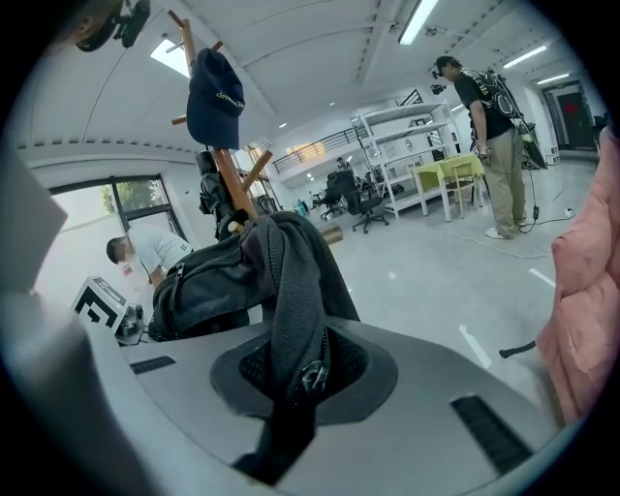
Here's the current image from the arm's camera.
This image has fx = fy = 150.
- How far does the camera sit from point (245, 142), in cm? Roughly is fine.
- 281 cm
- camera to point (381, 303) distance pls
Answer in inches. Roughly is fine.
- 39 in
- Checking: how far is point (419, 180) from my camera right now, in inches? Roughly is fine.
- 67 in
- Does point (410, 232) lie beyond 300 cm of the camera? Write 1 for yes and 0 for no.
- 0
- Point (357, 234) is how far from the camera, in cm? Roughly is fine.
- 240 cm
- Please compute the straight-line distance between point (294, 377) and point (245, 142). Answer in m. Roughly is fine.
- 3.95 m
